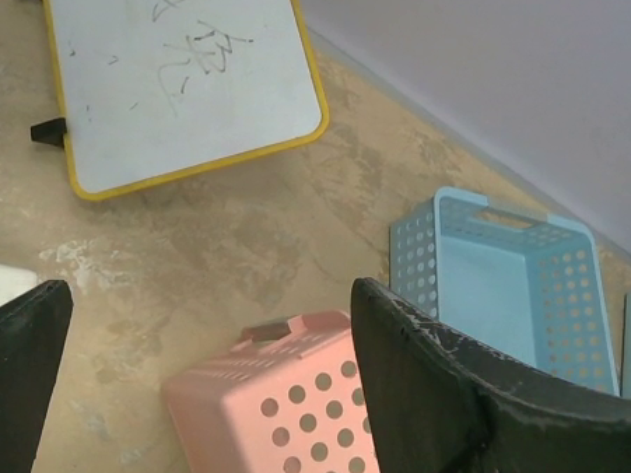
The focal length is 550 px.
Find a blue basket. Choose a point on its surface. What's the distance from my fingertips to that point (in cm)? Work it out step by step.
Where the fingertips would meet: pixel (209, 291), depth ≈ 14.8 cm
Blue basket: pixel (504, 272), depth ≈ 61.2 cm
Ahead = object depth − fingertip depth = 61.2 − 14.8 = 46.4 cm
Right of the fingertips ≈ 30.8 cm
Down from the fingertips ≈ 5.8 cm
Distance = √(ahead² + right² + down²) = √(46.4² + 30.8² + 5.8²) = 56.0 cm
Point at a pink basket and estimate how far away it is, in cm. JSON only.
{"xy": [267, 414], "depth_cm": 26.9}
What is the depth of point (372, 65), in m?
0.632
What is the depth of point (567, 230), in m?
0.561
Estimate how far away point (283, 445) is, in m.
0.267
